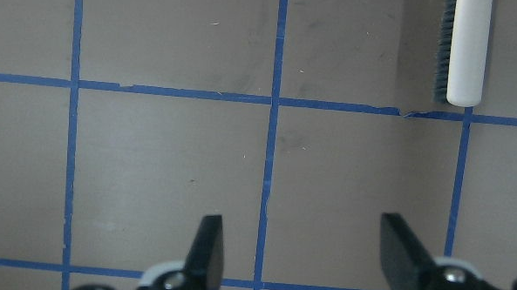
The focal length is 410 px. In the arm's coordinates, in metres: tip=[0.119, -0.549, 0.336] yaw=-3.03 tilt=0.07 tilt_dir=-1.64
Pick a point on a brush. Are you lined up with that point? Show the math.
Brush: at (465, 20)
Going straight down, the gripper lands at: (280, 127)
Error right in the picture ≈ 0.199 m
Error up in the picture ≈ 0.119 m
Picture right, in the arm's axes = (cos(yaw), sin(yaw)) = (cos(-3.03), sin(-3.03)) = (-0.994, -0.111)
Picture up, in the arm's axes = (-sin(yaw), cos(yaw)) = (0.111, -0.994)
Move = error right * picture right + error up * picture up = 0.199 * (-0.994, -0.111) + 0.119 * (0.111, -0.994) = (-0.185, -0.140) m
Goal = tip + move = (0.119, -0.549) + (-0.185, -0.140) = (-0.066, -0.689) m
Distance to move = sqrt((-0.185)^2 + (-0.140)^2) = 0.232 m
Lined up (within 0.02 m)? 0.232 >= 0.02, so no
